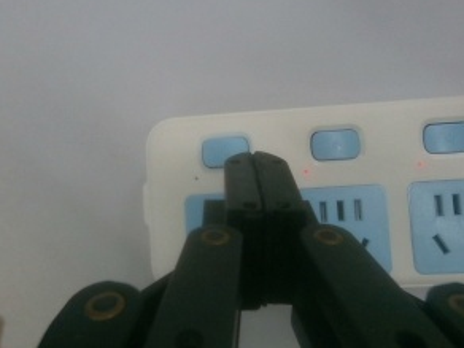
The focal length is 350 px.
- To widen the gap between the power strip and the blue switch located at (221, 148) by nudging only the blue switch, which side of the blue switch do you touch, right or left, in the camera's view?
= right
- Should a gripper that must stay clear of the blue switch avoid moving right from the blue button located at (336, 145), as seen by the camera?
= no
- Asked which side of the power strip the blue button located at (336, 145) is on, which answer would be a lie, right or left?
= right
